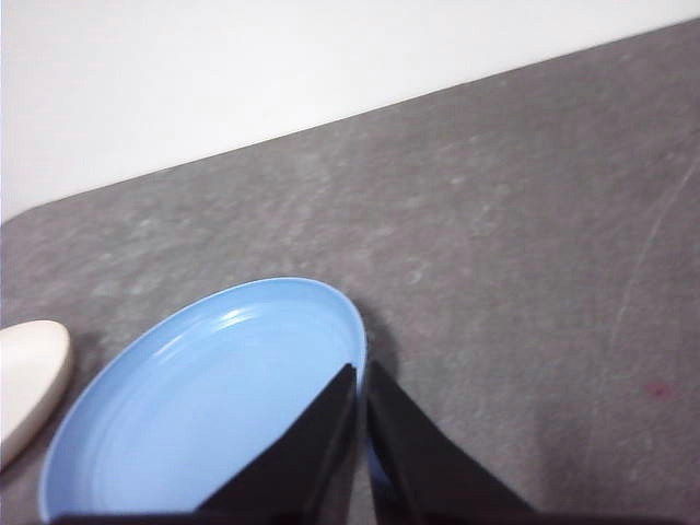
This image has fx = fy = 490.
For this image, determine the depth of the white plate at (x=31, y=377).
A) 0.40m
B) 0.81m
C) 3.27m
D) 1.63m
A) 0.40m
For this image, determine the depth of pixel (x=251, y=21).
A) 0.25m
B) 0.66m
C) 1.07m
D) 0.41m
B) 0.66m
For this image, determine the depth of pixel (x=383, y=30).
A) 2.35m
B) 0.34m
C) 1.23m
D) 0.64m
D) 0.64m
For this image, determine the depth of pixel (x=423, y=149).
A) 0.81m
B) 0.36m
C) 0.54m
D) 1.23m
C) 0.54m
